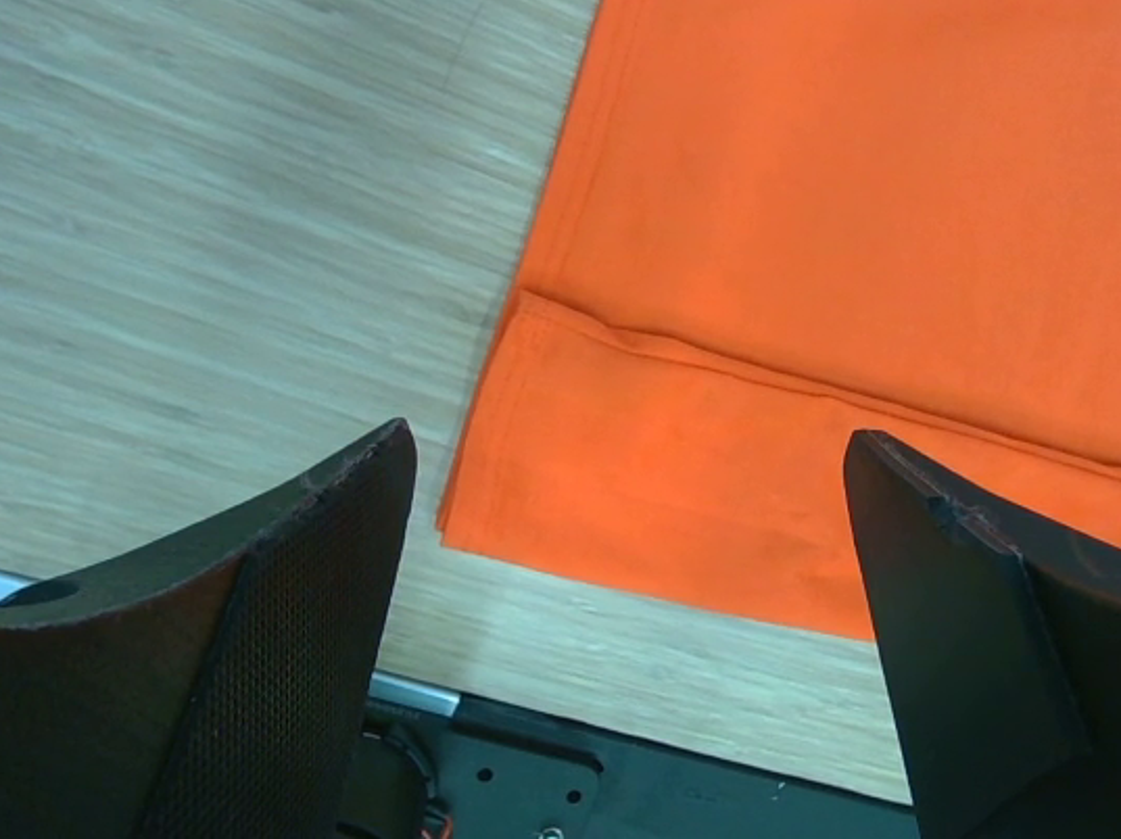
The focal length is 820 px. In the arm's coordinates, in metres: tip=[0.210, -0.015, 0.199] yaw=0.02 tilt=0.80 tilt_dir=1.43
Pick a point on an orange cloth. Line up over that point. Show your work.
Orange cloth: pixel (938, 155)
Spot straight below the gripper: (566, 346)
Error right in the picture ≈ 0.159 m
Error up in the picture ≈ 0.080 m
Picture right, in the arm's axes = (cos(yaw), sin(yaw)) = (cos(0.02), sin(0.02)) = (1.000, 0.020)
Picture up, in the arm's axes = (-sin(yaw), cos(yaw)) = (-0.020, 1.000)
Move = error right × picture right + error up × picture up = 0.159 × (1.000, 0.020) + 0.080 × (-0.020, 1.000) = (0.157, 0.083) m
New position = tip + move = (0.210, -0.015) + (0.157, 0.083) = (0.367, 0.068) m
Length of the move = √(0.157² + 0.083²) = 0.178 m
Lined up to begin with (within 0.02 m)? 0.178 ≥ 0.02, so no
